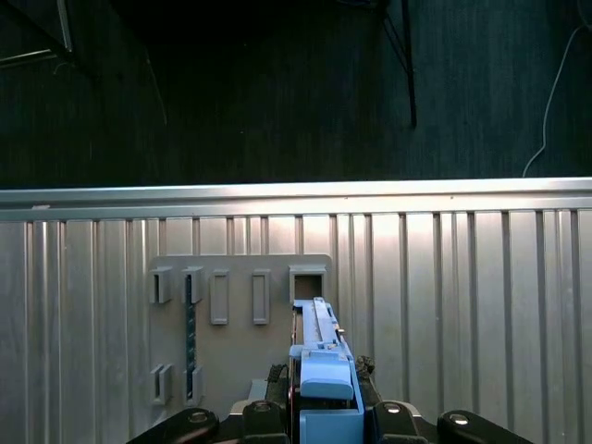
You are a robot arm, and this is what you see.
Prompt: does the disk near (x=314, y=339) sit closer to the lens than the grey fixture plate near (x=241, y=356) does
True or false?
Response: true

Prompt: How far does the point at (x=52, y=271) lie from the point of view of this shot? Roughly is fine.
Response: 0.42 m

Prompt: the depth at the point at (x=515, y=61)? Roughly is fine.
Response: 1.22 m

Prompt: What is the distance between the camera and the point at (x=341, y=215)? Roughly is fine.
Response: 0.42 m

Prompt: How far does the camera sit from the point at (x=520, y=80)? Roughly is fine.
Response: 1.21 m

